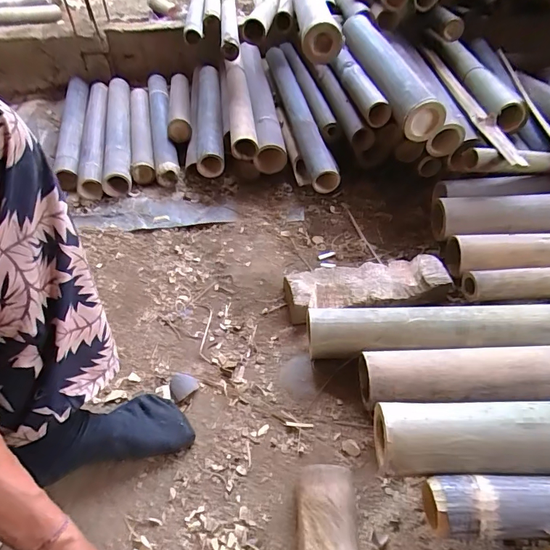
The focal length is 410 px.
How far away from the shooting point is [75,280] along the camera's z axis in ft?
1.586

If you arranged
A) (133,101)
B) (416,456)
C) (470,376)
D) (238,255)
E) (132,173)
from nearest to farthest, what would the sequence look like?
(416,456)
(470,376)
(238,255)
(132,173)
(133,101)

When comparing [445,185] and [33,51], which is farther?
[33,51]

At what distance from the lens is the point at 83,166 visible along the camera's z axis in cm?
100.4

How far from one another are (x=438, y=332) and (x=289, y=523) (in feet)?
1.102

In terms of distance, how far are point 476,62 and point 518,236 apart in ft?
2.139

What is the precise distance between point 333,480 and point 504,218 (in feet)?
2.036

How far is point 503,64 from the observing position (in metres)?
1.246

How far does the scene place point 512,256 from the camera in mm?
748

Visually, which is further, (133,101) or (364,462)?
(133,101)

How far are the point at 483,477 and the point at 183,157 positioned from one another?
954mm

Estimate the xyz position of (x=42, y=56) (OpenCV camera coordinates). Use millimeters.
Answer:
(-752, -707, 1328)

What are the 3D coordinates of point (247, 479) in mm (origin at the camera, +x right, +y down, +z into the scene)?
(-36, 274, 549)

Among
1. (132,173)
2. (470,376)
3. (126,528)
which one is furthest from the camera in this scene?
(132,173)

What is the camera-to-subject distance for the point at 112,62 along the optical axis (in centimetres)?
135.7

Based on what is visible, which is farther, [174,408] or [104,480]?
[174,408]

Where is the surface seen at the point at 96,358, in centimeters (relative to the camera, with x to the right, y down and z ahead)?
(-22.8, 10.6, 52.6)

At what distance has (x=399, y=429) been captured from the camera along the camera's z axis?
1.486 feet

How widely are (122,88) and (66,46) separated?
0.236 meters

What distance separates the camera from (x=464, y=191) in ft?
2.810

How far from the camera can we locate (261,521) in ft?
1.679

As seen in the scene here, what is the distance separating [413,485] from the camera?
21.42 inches
